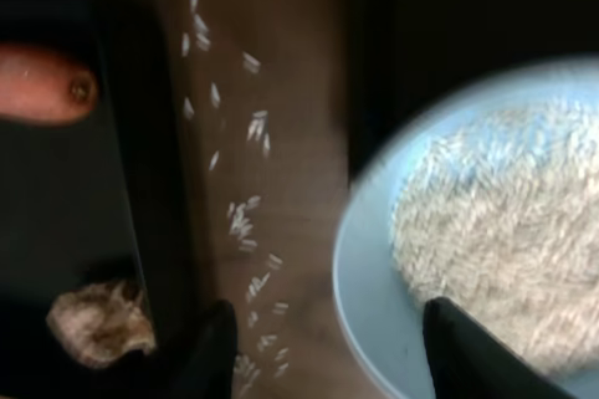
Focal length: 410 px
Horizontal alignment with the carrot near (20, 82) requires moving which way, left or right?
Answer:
left
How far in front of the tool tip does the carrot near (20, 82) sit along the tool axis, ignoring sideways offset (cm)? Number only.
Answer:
7.1
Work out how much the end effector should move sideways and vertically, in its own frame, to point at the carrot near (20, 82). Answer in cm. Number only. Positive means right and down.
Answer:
[-11.0, -3.9]
